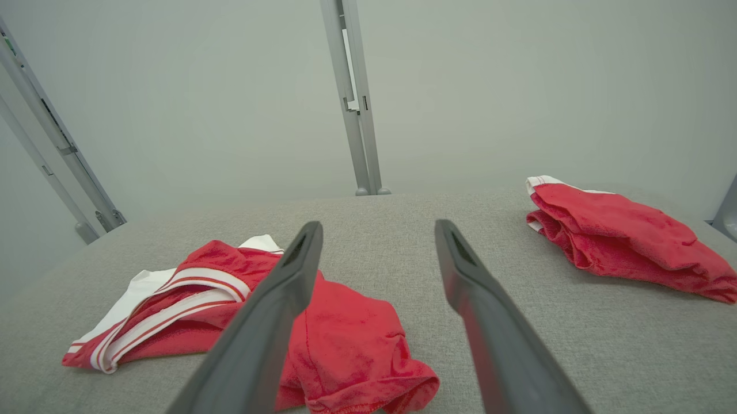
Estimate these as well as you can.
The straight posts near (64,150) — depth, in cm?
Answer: 94.0 centimeters
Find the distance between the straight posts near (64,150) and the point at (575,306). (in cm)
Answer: 146.2 centimeters
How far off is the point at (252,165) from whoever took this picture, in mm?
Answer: 890 millimeters
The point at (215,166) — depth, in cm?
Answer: 91.4 centimeters
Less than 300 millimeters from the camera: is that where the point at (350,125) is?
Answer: No
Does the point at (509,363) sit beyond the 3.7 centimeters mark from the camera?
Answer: Yes
